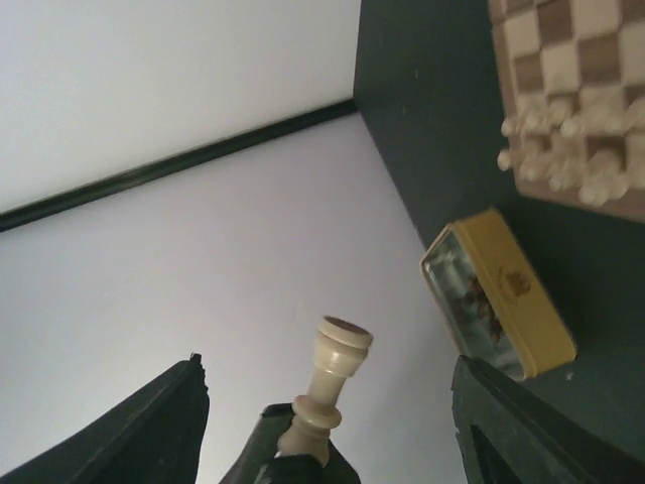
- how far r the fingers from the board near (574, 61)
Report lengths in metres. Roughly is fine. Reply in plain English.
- 0.27 meters in a straight line.
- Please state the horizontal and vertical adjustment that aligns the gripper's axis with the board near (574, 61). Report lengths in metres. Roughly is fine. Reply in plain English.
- It's 0.16 meters right and 0.07 meters up.
